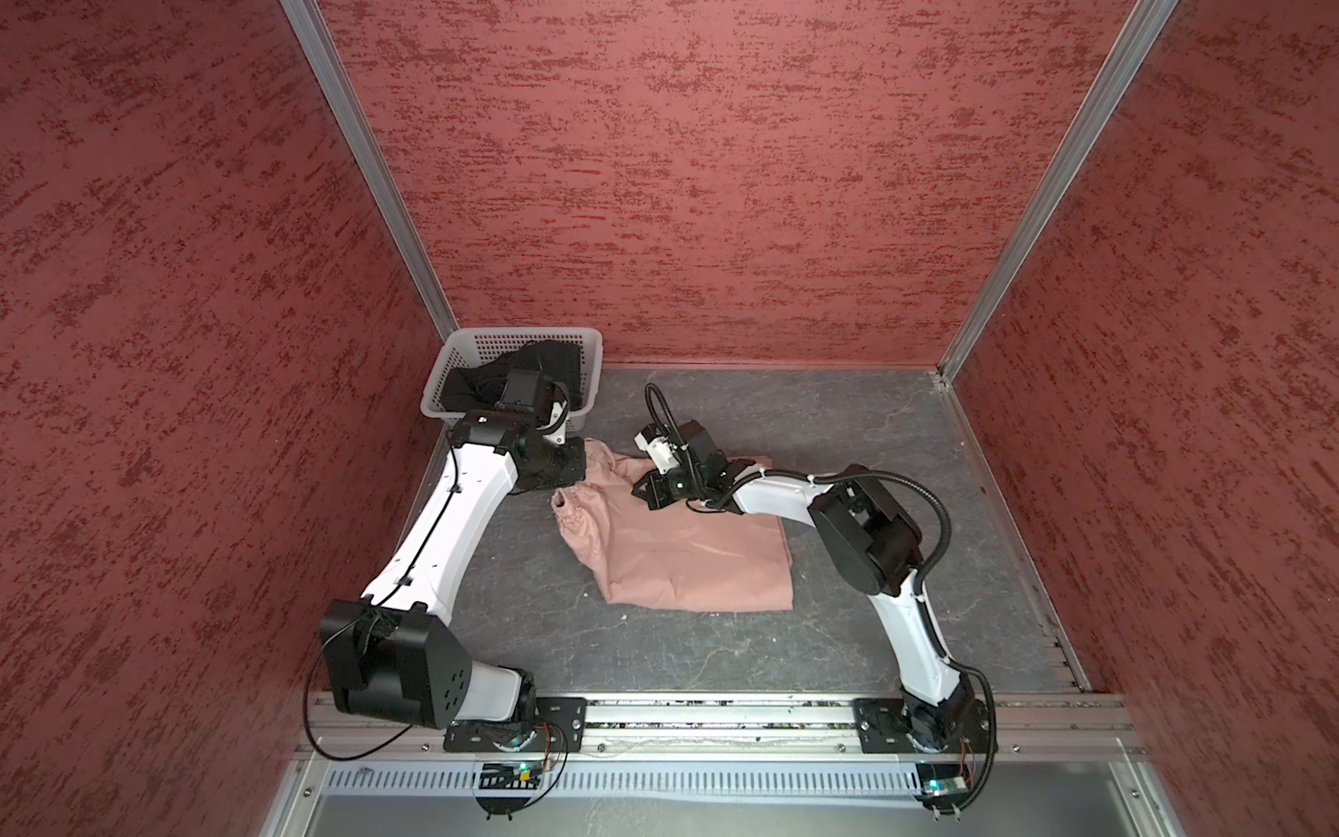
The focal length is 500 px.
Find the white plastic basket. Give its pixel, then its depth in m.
(465, 348), 1.165 m
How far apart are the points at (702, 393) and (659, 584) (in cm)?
48.7
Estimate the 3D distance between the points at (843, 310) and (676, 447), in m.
0.567
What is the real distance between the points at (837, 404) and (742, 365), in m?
0.254
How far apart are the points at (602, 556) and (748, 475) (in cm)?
26.5
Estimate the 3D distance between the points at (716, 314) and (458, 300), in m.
0.578
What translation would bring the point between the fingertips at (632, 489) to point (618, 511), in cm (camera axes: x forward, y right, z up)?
-2.2, -2.5, -3.7
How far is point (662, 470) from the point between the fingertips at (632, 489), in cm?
10.9
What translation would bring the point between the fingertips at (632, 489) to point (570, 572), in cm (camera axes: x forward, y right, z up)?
-6.1, -10.5, -14.0
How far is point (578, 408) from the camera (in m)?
1.012
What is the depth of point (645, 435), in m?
0.916
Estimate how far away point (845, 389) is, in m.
1.198
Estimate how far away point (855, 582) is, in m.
0.596
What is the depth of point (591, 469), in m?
0.843
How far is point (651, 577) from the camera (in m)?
0.853
